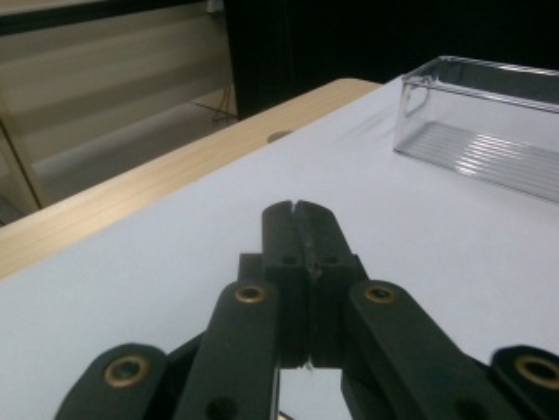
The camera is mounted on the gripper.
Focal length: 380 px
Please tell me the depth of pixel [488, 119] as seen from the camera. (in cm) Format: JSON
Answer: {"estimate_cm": 32.1}
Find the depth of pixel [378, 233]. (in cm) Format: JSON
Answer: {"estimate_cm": 28.7}
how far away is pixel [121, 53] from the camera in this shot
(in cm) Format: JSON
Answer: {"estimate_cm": 135.8}
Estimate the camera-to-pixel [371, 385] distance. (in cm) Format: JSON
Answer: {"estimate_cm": 6.9}
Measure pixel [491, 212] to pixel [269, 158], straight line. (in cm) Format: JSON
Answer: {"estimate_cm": 19.9}
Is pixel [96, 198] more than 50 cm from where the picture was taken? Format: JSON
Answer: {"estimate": false}
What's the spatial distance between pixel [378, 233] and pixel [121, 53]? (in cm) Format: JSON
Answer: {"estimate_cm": 138.8}
